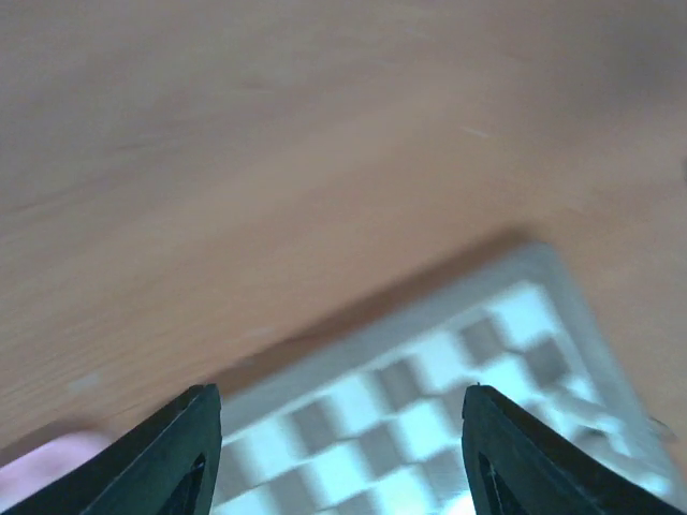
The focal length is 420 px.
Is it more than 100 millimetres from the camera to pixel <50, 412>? yes
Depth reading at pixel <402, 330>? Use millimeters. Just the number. 262
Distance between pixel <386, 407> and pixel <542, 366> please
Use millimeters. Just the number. 101
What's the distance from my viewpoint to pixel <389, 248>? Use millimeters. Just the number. 293
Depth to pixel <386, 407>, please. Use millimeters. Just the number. 257
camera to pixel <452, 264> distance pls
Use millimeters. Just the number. 293
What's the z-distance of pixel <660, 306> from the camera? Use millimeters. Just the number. 291
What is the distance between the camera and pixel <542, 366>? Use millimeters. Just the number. 262
